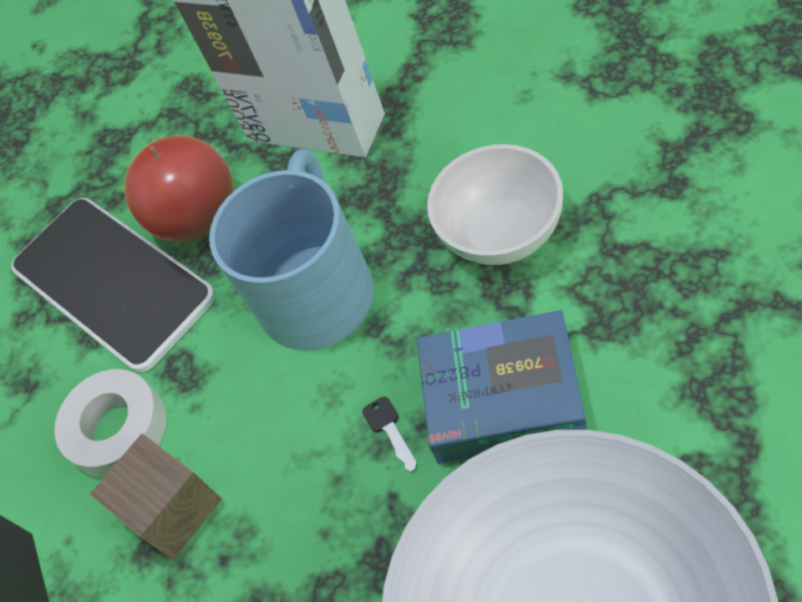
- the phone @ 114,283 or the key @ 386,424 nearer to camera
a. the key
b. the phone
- a
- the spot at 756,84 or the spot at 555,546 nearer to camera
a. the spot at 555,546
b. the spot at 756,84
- a
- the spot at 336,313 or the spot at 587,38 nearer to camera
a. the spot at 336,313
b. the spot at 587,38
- a
